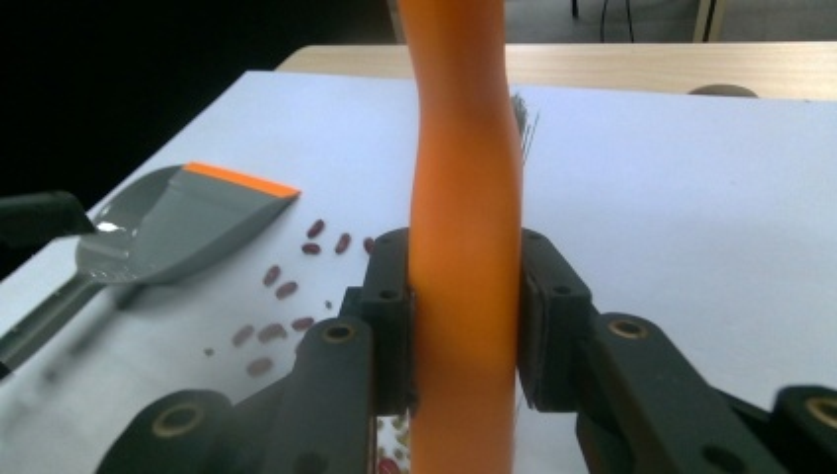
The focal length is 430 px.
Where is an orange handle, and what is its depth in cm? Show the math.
Location: (466, 186)
Endpoints: (412, 237), (521, 235)
Apparent size = √((521 - 412)² + (237 - 235)²) = 109 px
Physical size ≈ 2.1 cm
Depth = focal length × physical size / apparent size = 430 × 2.1 / 109 = 8.3 cm
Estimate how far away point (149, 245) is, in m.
0.391
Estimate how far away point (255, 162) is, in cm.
42.9
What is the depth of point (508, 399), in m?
0.084
